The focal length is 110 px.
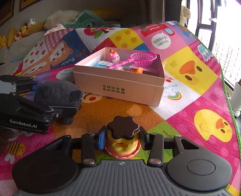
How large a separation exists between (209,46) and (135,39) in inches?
100.96

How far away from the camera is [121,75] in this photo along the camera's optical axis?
0.213 metres

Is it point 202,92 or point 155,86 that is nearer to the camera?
point 155,86

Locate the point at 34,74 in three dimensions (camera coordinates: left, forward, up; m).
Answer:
(0.367, 0.354, 0.115)

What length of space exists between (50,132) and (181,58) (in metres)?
0.488

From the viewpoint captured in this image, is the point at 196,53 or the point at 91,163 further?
the point at 196,53

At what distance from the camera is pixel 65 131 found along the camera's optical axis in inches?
6.76

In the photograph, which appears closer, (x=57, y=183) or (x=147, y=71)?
(x=57, y=183)

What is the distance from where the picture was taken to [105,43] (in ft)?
1.309

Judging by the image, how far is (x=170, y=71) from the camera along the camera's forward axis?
0.381 meters

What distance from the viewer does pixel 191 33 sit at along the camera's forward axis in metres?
0.415

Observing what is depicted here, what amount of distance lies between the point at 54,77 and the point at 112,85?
232 millimetres

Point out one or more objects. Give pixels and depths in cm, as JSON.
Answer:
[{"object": "green towel", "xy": [87, 19], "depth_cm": 72.0}, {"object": "toy pudding", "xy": [123, 136], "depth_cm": 10.8}, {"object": "colourful play mat", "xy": [195, 90], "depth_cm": 30.9}, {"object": "box", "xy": [117, 89], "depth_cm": 23.2}]

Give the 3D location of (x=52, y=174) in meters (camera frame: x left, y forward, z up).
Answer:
(0.034, 0.039, -0.036)

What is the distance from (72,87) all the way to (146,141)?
13.5 cm

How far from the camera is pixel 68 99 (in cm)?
16.0

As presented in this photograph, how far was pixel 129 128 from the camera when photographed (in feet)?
0.377

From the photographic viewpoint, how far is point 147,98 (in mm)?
229
